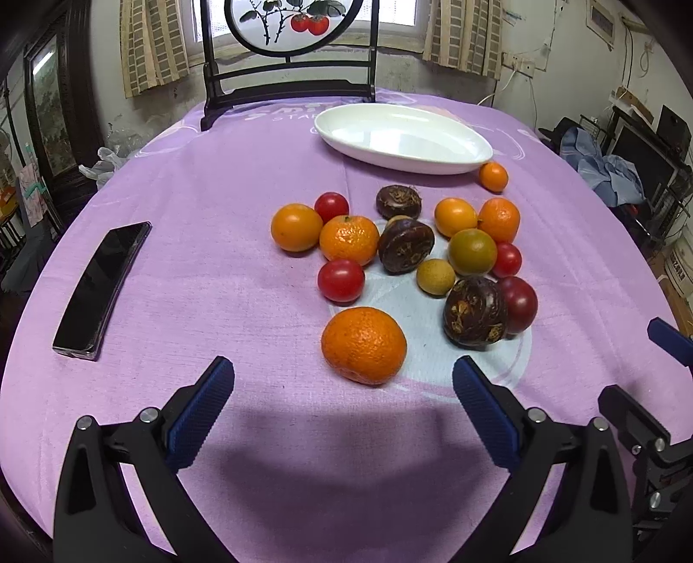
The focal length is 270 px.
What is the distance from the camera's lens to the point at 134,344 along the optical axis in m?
0.15

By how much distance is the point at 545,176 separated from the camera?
12.76 inches

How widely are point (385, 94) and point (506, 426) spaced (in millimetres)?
693

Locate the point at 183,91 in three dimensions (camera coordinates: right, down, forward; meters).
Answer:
(-0.735, -0.897, 0.821)

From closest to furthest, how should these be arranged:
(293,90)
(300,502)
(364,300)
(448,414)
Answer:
(300,502), (448,414), (364,300), (293,90)

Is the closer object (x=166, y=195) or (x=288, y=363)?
(x=288, y=363)

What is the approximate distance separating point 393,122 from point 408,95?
0.803 feet

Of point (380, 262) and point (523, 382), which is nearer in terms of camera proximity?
point (523, 382)

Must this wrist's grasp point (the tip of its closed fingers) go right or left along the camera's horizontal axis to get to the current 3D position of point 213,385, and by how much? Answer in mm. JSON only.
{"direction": "left", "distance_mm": 49}

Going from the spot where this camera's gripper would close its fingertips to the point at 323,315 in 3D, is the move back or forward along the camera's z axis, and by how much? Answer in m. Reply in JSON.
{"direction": "forward", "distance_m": 0.041}

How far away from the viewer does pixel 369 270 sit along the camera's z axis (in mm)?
196

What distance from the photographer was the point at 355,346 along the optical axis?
121mm

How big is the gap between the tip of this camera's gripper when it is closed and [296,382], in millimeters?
36

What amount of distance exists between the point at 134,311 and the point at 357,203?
0.22 m

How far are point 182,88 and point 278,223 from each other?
1.27 metres

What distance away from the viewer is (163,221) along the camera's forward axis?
231mm

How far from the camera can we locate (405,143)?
33.6 centimetres

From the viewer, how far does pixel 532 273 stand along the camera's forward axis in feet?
0.66

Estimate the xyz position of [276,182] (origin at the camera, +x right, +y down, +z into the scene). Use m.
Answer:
(-0.071, -0.111, 0.267)

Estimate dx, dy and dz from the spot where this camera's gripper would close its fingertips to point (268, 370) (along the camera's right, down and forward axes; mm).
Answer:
(-44, 16, 17)

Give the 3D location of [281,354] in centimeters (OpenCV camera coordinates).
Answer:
(-3.7, 4.2, 15.4)

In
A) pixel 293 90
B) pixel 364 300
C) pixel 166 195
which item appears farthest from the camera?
pixel 293 90

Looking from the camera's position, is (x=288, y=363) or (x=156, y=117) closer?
(x=288, y=363)

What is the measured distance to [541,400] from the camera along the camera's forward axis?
13.0 centimetres

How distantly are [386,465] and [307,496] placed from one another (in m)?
0.04

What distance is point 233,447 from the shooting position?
0.388 ft
